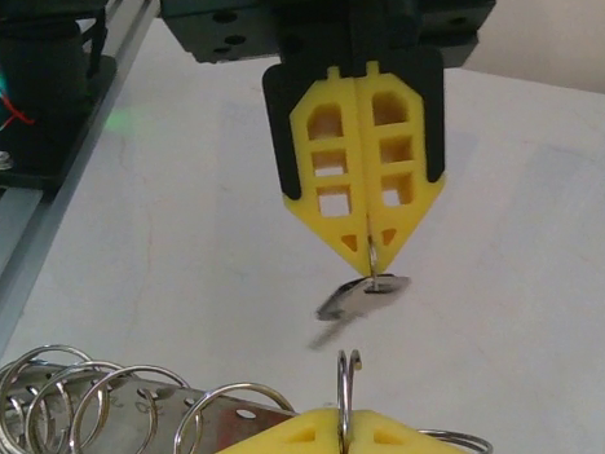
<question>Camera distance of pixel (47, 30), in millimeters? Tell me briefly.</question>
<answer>In camera coordinates, pixel (47, 30) has a depth of 354 millimeters.</answer>
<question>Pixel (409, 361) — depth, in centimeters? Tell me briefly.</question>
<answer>Seen from the camera, pixel (409, 361) lies at a depth of 27.7 centimeters.</answer>
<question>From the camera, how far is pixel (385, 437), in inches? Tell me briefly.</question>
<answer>The range from the camera to pixel (385, 437) is 3.1 inches.</answer>
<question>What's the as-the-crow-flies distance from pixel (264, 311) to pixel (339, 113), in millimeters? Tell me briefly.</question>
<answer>The distance separating pixel (264, 311) and pixel (339, 113) is roughly 164 millimeters.</answer>
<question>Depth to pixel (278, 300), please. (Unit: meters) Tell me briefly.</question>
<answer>The camera is separated from pixel (278, 300) by 0.299 meters.</answer>
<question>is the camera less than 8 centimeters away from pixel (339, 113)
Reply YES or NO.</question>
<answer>NO</answer>
